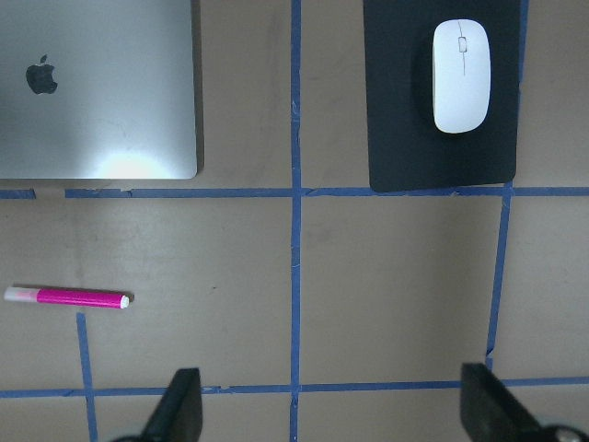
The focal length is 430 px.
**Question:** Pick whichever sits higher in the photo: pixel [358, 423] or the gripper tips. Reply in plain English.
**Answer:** In the photo, the gripper tips appear higher than pixel [358, 423].

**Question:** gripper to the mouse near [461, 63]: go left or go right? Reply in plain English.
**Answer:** Compared with the jaws, the mouse near [461, 63] is off to the right.

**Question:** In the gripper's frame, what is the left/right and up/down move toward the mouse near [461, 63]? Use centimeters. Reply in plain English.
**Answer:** The in-plane displacement from the gripper axis to the mouse near [461, 63] amounts to 15.0 cm right and 18.2 cm up.

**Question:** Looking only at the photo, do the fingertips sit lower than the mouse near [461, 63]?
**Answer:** Yes.

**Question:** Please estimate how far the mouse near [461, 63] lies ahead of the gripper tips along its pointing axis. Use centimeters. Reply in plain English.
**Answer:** For the fingertips to be even with the mouse near [461, 63], the arm must advance 28.4 cm.

